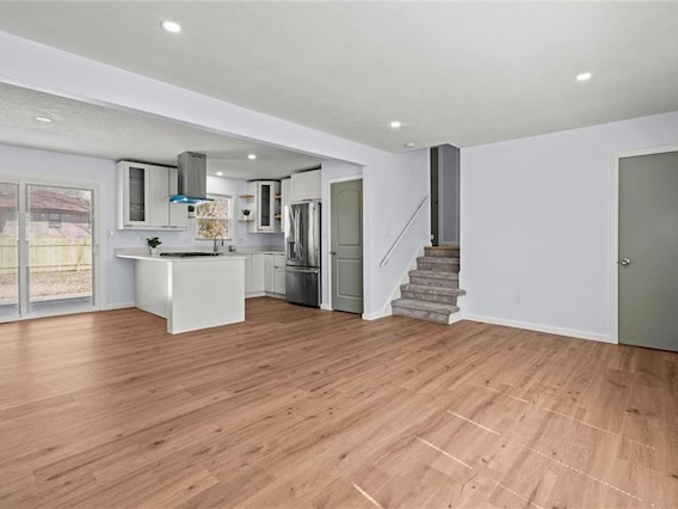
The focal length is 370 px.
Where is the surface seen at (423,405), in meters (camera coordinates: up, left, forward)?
(-1.10, -0.61, 2.63)

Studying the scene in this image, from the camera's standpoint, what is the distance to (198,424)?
2.42 m

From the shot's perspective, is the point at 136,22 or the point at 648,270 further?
the point at 648,270

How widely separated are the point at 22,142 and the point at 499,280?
7131mm

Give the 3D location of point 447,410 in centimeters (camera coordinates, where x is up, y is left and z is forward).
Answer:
(-110, -76, 254)

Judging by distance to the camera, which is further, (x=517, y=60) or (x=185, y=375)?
(x=185, y=375)

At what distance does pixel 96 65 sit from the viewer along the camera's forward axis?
2914mm

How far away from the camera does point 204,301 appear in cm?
509

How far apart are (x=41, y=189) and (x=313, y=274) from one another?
14.8 feet

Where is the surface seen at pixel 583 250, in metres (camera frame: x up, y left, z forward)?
(0.05, -2.96, 4.30)

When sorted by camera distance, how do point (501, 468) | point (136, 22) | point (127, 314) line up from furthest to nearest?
point (127, 314), point (136, 22), point (501, 468)

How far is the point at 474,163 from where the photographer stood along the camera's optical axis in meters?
5.28

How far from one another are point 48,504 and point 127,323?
4.20m

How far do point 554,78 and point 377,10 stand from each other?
70.4 inches

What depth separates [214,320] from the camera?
5187 millimetres

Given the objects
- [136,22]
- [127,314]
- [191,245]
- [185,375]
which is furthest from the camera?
[191,245]

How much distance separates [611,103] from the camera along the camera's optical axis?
11.5 ft

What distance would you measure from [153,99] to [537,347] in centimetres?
456

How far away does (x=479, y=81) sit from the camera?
10.2 ft

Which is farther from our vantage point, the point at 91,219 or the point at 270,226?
the point at 270,226

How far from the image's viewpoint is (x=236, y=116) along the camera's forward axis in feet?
12.4

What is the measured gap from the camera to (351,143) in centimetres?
516

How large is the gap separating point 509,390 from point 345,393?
1307 mm
